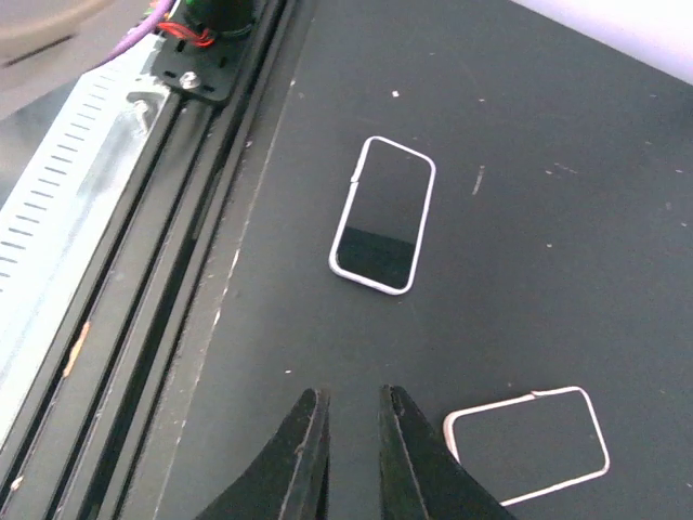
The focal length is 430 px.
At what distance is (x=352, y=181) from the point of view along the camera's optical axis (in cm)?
39.8

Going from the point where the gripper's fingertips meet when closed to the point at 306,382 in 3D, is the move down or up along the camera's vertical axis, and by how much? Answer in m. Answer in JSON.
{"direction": "down", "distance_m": 0.062}

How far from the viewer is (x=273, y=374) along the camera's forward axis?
0.326 meters

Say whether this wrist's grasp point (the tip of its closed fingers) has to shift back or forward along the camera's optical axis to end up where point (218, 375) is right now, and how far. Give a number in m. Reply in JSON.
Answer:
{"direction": "forward", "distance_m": 0.219}

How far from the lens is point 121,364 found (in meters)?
0.300

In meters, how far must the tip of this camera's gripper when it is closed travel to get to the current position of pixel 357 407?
0.255

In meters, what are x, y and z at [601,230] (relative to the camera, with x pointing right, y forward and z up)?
(0.298, 0.483, 0.036)

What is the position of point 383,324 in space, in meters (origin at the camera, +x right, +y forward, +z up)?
(0.036, 0.366, -0.054)

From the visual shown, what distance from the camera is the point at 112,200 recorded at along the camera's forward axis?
33.6cm

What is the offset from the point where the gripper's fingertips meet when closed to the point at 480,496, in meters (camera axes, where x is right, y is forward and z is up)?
(0.015, -0.043, 0.004)

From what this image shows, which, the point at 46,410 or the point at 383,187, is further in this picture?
the point at 383,187

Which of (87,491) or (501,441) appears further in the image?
(501,441)

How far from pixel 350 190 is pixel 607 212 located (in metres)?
0.323

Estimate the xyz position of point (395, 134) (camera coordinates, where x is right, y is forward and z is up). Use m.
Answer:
(0.056, 0.443, 0.132)

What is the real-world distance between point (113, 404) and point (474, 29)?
22.64 inches

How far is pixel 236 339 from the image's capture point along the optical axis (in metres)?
0.327

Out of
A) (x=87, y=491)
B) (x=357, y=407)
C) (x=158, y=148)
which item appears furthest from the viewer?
(x=158, y=148)

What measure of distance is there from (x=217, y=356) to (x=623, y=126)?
588 mm

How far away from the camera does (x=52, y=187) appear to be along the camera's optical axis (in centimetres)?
32.5

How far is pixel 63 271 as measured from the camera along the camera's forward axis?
1.013 ft

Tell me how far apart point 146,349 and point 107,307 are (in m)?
0.043

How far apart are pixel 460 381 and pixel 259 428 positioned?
175 millimetres

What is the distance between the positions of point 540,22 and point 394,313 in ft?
1.638

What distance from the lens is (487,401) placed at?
0.370m

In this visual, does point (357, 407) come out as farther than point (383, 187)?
No

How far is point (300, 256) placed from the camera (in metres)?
0.366

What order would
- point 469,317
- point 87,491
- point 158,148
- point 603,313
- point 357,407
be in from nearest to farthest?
point 87,491 → point 357,407 → point 158,148 → point 469,317 → point 603,313
